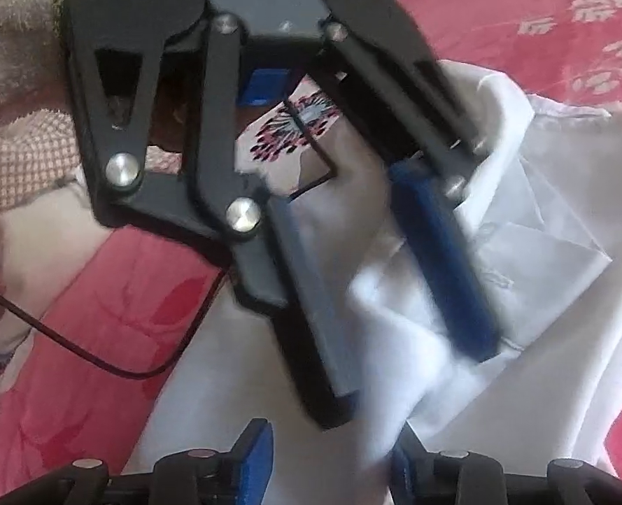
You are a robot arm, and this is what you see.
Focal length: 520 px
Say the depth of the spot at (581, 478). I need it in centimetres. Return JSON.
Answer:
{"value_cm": 7.7}
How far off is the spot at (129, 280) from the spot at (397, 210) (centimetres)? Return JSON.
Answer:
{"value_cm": 36.8}
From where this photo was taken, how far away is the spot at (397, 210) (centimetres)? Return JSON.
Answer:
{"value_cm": 15.5}
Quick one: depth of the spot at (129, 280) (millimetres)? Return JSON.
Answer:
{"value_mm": 463}
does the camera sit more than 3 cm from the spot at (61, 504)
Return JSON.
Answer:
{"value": true}
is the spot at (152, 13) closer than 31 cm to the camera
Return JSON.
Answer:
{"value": true}
